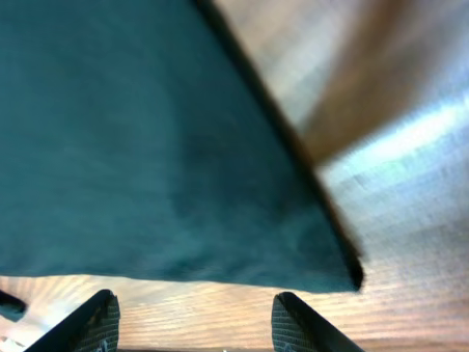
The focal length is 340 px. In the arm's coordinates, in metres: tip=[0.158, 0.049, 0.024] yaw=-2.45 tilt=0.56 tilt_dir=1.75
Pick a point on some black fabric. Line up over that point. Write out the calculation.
Black fabric: at (78, 154)
Where the gripper would land: (224, 210)
Error right in the image ≈ -0.054 m
Error up in the image ≈ 0.010 m
Image right, in the arm's axes = (cos(yaw), sin(yaw)) = (cos(-2.45), sin(-2.45)) = (-0.770, -0.638)
Image up, in the arm's axes = (-sin(yaw), cos(yaw)) = (0.638, -0.770)
Move = error right × image right + error up × image up = -0.054 × (-0.770, -0.638) + 0.010 × (0.638, -0.770) = (0.048, 0.027) m
Target = tip + move = (0.158, 0.049) + (0.048, 0.027) = (0.206, 0.076) m
Distance to move = √(0.048² + 0.027²) = 0.055 m
Lined up before the move (within 0.02 m)? 0.055 ≥ 0.02, so no
